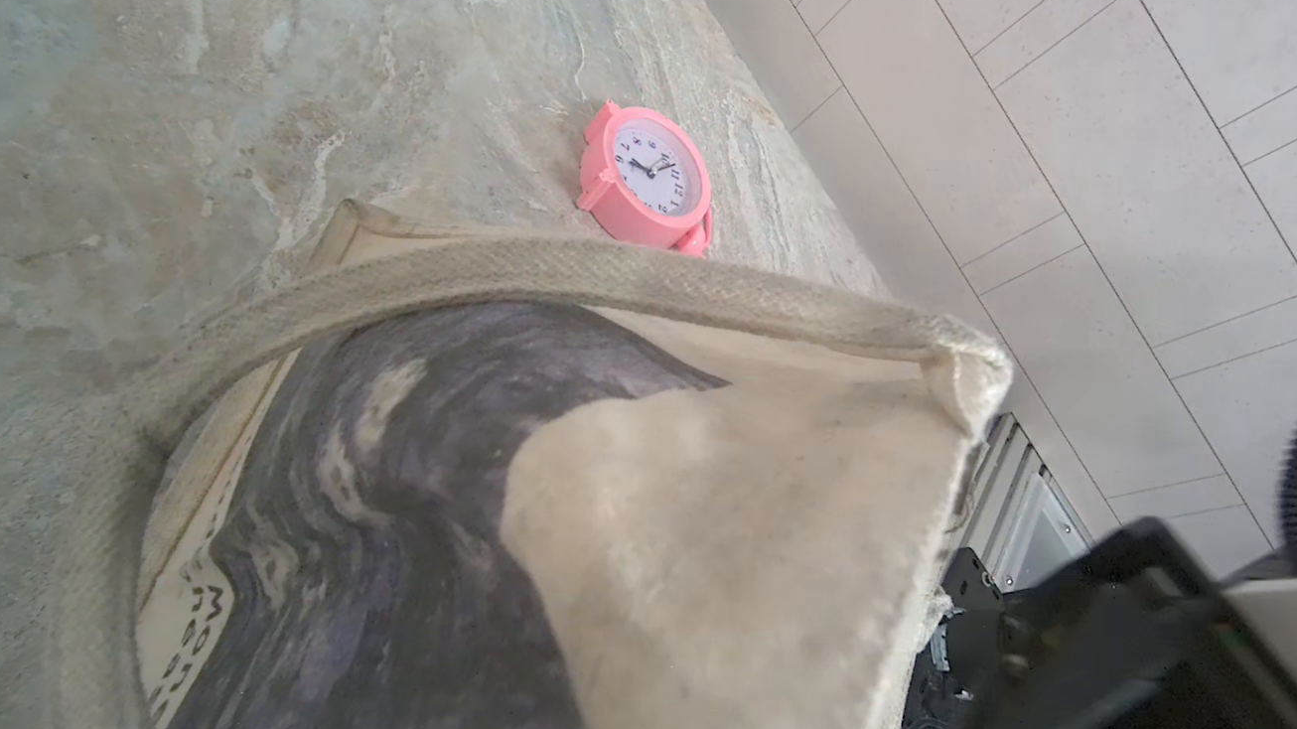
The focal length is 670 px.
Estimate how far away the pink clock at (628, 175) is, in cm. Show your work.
Physical span ≈ 11.0 cm
Edge pixels: (581, 168), (709, 188)
Apparent span = √((709 − 581)² + (188 − 168)²) = 130 px
Distance = focal length × physical span ÷ apparent span = 670 × 11.0 ÷ 130 = 56.7 cm
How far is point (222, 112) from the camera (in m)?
0.387
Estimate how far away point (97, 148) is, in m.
0.345
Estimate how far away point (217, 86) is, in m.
0.389
